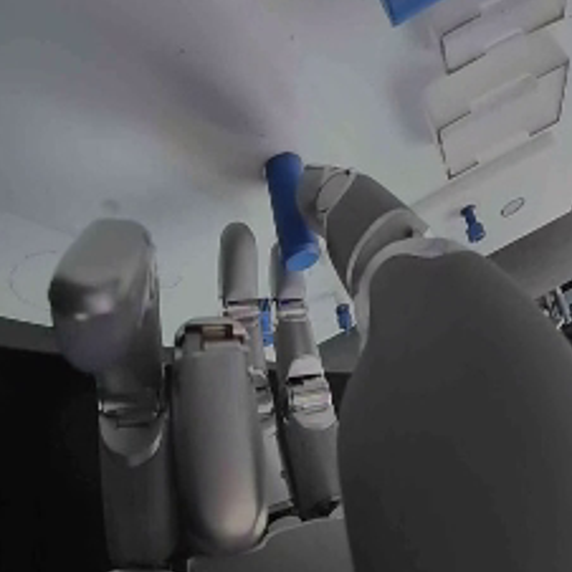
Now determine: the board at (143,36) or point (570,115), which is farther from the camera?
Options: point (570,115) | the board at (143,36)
point (570,115)
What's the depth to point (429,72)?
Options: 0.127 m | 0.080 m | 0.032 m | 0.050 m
0.127 m
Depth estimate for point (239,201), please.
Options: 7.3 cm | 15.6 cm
15.6 cm
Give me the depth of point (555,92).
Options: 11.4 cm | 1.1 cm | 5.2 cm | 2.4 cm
11.4 cm
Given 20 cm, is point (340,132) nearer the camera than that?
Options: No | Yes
Yes
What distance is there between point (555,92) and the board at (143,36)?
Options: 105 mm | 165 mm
165 mm
